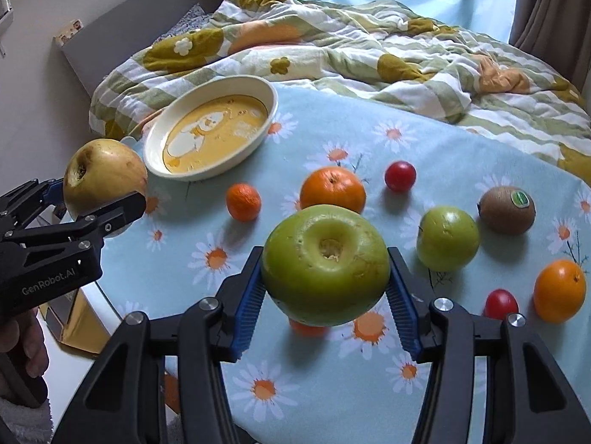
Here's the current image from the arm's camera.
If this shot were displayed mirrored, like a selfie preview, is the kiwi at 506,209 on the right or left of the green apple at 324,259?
Left
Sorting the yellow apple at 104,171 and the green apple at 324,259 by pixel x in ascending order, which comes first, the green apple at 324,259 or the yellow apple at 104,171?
The yellow apple
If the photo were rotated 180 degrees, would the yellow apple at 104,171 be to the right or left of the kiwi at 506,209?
Right
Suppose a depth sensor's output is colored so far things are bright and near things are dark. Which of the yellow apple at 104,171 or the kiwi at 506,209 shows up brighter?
The kiwi
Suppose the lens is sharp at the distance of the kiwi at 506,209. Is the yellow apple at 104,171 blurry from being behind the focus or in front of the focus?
In front of the focus
